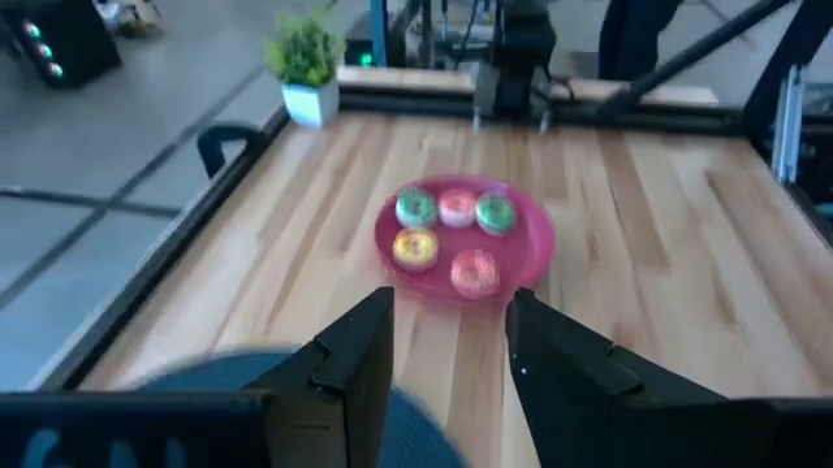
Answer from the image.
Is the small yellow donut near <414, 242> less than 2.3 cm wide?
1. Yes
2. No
2.
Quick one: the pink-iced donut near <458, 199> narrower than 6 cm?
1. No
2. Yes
2.
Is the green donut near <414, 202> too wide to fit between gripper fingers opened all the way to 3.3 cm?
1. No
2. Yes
2.
